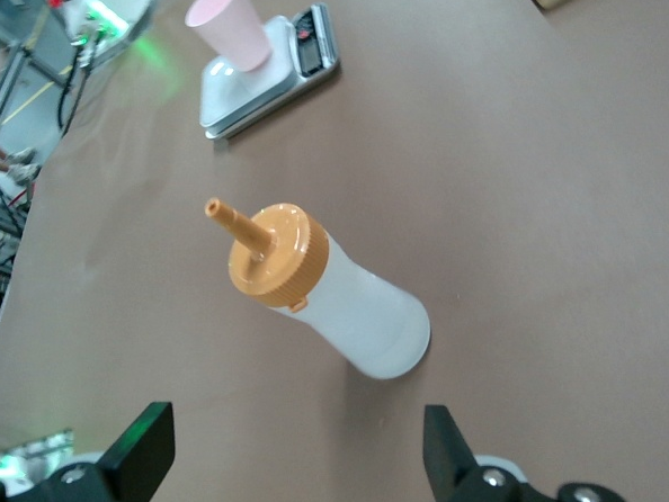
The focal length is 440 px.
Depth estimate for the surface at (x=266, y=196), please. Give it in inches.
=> 19.5 inches
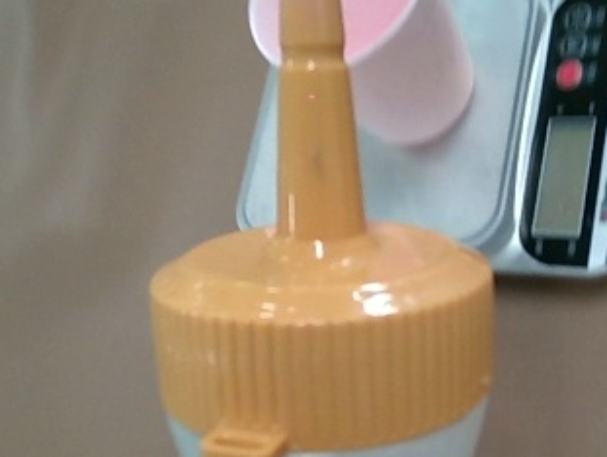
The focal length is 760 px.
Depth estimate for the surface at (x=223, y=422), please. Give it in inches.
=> 3.6 inches
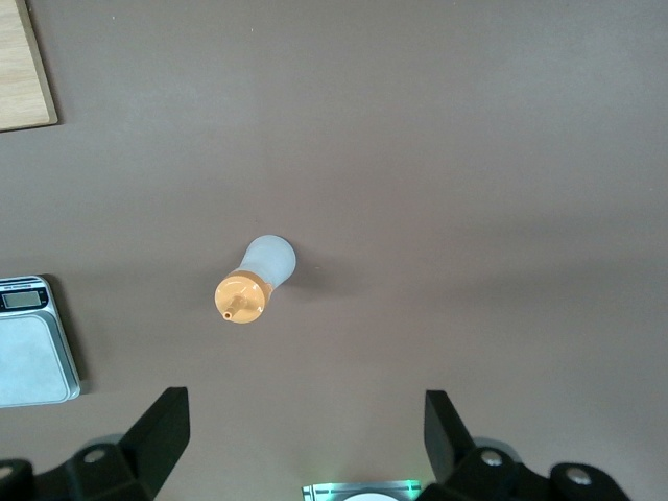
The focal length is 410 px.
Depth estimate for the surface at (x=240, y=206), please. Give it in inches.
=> 21.8 inches
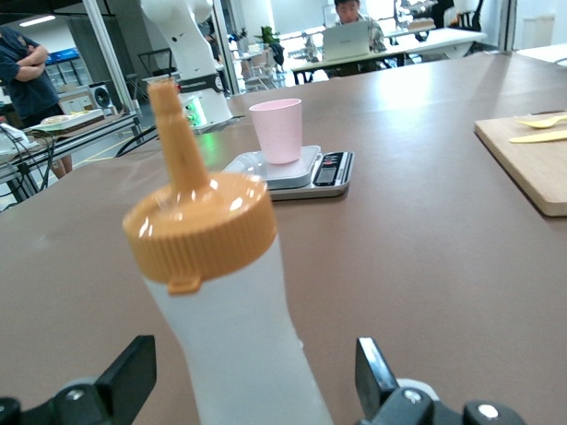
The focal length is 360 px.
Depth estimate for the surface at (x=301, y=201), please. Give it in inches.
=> 19.4 inches
